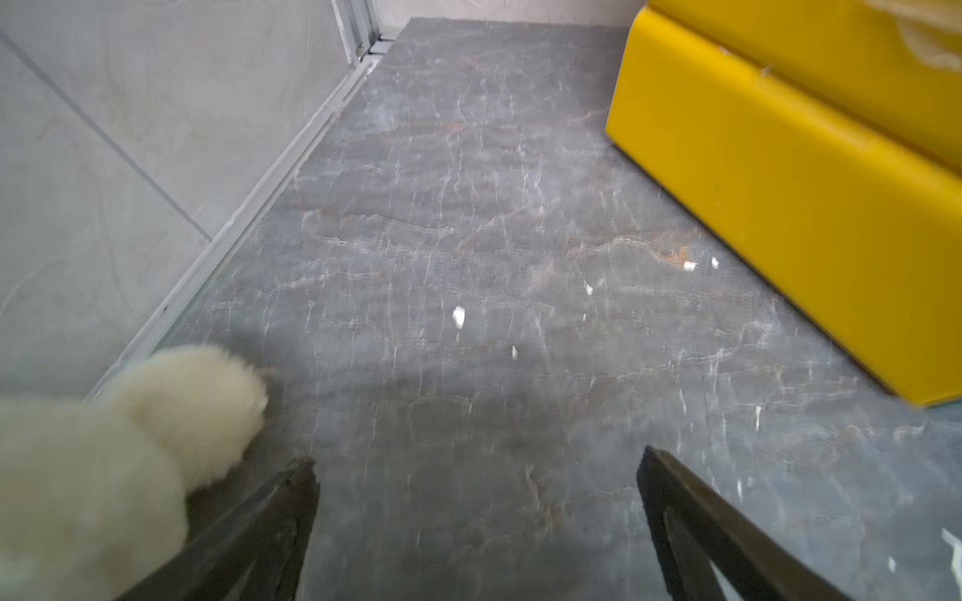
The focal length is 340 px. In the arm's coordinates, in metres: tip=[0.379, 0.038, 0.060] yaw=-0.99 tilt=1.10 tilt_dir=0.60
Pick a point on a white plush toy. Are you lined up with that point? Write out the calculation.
White plush toy: pixel (103, 457)
Going straight down, the gripper lands at: (486, 498)
Offset right in the picture ≈ -0.101 m
Offset up in the picture ≈ 0.004 m
Picture right, in the arm's axes = (cos(yaw), sin(yaw)) = (cos(-0.99), sin(-0.99)) = (0.549, -0.836)
Picture up, in the arm's axes = (-sin(yaw), cos(yaw)) = (0.836, 0.549)
Move = offset right * picture right + offset up * picture up = -0.101 * (0.549, -0.836) + 0.004 * (0.836, 0.549) = (-0.052, 0.087) m
Target = tip + move = (0.379, 0.038) + (-0.052, 0.087) = (0.327, 0.125) m
Length of the move = sqrt((-0.052)^2 + 0.087^2) = 0.101 m
Lined up (within 0.02 m)? 0.101 >= 0.02, so no
